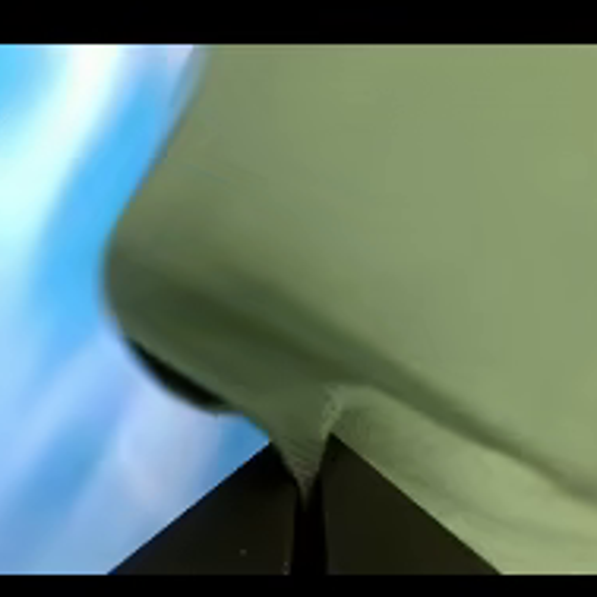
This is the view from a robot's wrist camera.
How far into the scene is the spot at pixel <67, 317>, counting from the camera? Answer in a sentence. I'd estimate 205 mm.
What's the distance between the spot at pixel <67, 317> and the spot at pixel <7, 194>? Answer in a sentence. The distance is about 37 mm.
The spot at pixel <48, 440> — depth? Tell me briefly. Roughly 213 mm from the viewpoint.
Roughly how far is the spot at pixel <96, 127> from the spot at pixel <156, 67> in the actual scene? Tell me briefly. 22 mm or so.
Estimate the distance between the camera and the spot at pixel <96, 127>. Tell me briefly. 193 mm from the camera.
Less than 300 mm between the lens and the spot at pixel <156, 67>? yes
